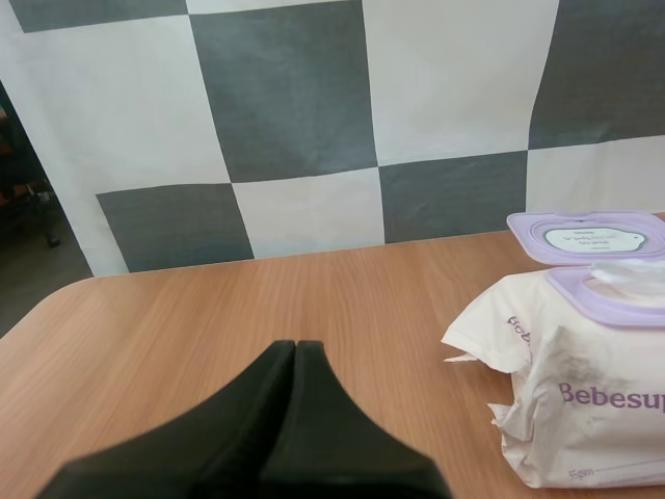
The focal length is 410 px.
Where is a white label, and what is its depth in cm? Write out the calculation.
Position in the image: (589, 239)
Opposite edges: (546, 240), (645, 240)
Span in pixels = 645 - 546 = 99 px
Physical span ~ 6.8 cm
Depth = focal length * physical span / span in pixels = 410 * 6.8 / 99 = 28.2 cm
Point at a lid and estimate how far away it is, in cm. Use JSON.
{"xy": [553, 238], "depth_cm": 28.2}
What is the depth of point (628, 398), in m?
0.178
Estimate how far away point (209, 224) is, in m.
0.451
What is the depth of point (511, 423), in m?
0.191
